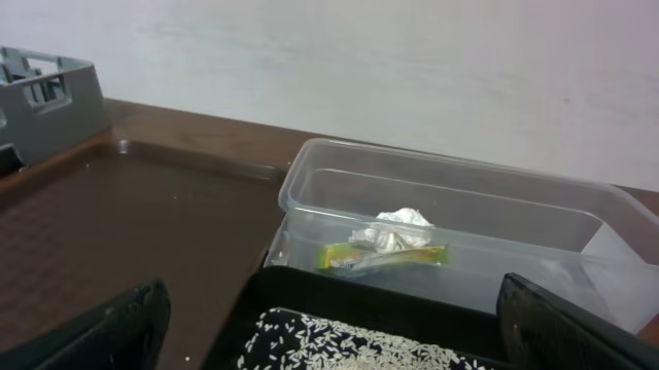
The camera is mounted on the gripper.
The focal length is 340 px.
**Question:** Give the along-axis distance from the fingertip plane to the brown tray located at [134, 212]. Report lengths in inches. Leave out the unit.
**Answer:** 9.8

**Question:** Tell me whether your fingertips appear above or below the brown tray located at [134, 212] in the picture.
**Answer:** below

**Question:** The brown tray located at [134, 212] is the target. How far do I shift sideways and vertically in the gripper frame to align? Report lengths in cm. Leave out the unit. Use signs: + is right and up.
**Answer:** -21.6, -11.1

